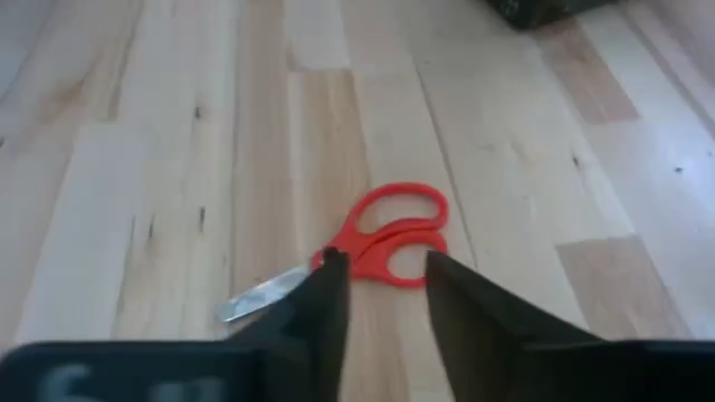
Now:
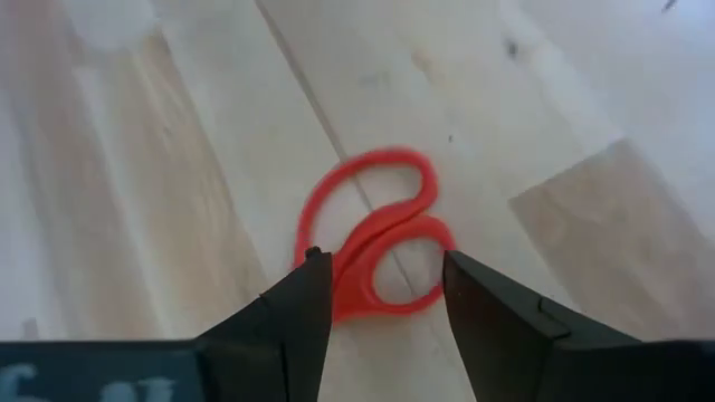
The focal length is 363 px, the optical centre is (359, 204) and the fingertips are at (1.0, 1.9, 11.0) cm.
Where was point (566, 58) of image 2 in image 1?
[609, 178]
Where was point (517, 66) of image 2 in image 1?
[577, 172]
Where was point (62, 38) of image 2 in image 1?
[282, 51]
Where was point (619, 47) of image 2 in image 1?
[643, 183]
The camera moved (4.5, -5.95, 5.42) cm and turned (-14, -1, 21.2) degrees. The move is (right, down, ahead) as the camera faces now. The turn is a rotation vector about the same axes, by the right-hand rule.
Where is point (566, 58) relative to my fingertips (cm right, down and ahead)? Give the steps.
Same point in image 1: (609, 178)
Lens distortion: small
Without the rotation = (609, 178) rotated by (14, 1, -21.2) degrees = (594, -15)
Shift in y = -15 - 58 = -73 px
Pixels from centre = -15 - 204 = -219 px
Depth = (focal length * move down - pixels from centre * move ahead) / shift = (363 * (-5.95) - (-219) * 5.42) / (-73) = (-2159.85 - (-1186.98)) / (-73) = -972.87 / (-73) = 13.3 cm
Right of the camera = (x - centre x) * depth / focal length = (566 - 359) * 13.3 / 363 = 7.6 cm
Down from the camera = (y - centre y) * depth / focal length = (58 - 204) * 13.3 / 363 = -5.3 cm
Offset = (right, down, depth) - fingertips = (7.6, -5.3, 13.3) - (1.0, 1.9, 11.0) = (6.6, -7.2, 2.3) cm
Would closing now pinch that exact spot? no
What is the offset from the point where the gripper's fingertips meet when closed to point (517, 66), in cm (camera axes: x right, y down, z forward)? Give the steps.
Same point in image 1: (577, 172)
Lens distortion: small
Without the rotation = (577, 172) rotated by (14, 1, -21.2) degrees = (558, -8)
Shift in y = -8 - 66 = -74 px
Pixels from centre = -8 - 204 = -212 px
Depth = (focal length * move down - pixels from centre * move ahead) / shift = (363 * (-5.95) - (-212) * 5.42) / (-74) = (-2159.85 - (-1149.04)) / (-74) = -1010.81 / (-74) = 13.7 cm
Right of the camera = (x - centre x) * depth / focal length = (517 - 359) * 13.7 / 363 = 6.0 cm
Down from the camera = (y - centre y) * depth / focal length = (66 - 204) * 13.7 / 363 = -5.2 cm
Offset = (right, down, depth) - fingertips = (6.0, -5.2, 13.7) - (1.0, 1.9, 11.0) = (5.0, -7.1, 2.7) cm
Would closing now pinch that exact spot? no
